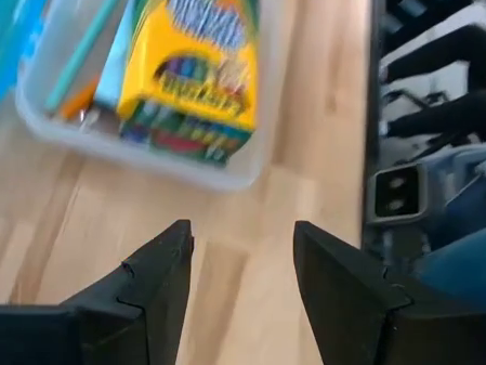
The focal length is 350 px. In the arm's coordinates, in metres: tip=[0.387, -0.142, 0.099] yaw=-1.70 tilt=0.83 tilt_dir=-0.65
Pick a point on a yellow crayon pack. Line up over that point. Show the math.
Yellow crayon pack: pixel (188, 96)
Where the gripper would land: (142, 268)
Gap right in the image: about -0.001 m
Gap up in the image: about 0.082 m
Image right, in the arm's axes = (cos(yaw), sin(yaw)) = (cos(-1.70), sin(-1.70)) = (-0.129, -0.992)
Image up, in the arm's axes = (-sin(yaw), cos(yaw)) = (0.992, -0.129)
Move = gap right * image right + gap up * image up = -0.001 * (-0.129, -0.992) + 0.082 * (0.992, -0.129) = (0.081, -0.010) m
Target = tip + move = (0.387, -0.142) + (0.081, -0.010) = (0.468, -0.152) m
Distance to move = sqrt(0.081^2 + (-0.010)^2) = 0.082 m
Lined up before moving (within 0.02 m)? 0.082 >= 0.02, so no
